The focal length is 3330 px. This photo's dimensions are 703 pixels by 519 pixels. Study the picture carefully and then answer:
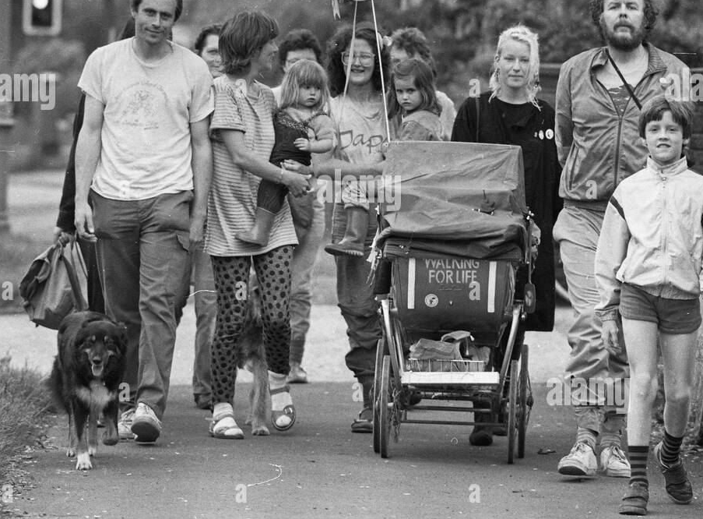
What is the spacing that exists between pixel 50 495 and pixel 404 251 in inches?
90.7

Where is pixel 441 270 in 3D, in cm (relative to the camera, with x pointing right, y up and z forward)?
(41, -5, 1510)

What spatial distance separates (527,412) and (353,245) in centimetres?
158

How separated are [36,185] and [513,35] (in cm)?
4992

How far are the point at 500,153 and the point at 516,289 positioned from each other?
657 mm

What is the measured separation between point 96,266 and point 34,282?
1072 mm

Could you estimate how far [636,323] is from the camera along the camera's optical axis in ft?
44.6

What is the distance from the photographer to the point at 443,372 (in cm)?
1515

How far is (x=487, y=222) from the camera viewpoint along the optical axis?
592 inches

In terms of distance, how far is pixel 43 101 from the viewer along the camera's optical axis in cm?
2751

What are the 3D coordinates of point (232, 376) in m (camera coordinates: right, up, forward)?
(-0.60, -0.59, 16.85)

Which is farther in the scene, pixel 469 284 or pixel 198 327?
pixel 198 327

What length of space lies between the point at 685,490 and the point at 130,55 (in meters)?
4.01

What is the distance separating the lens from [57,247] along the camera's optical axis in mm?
16644

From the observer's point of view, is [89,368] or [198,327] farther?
[198,327]

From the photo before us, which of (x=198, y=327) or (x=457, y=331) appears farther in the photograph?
(x=198, y=327)

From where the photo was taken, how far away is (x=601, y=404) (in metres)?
15.3

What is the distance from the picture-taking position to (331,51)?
18.0 m

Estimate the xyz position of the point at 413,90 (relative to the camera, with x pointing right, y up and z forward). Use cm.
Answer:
(32, 88, 1721)

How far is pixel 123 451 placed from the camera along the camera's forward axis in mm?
15903

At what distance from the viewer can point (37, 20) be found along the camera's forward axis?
35.0m
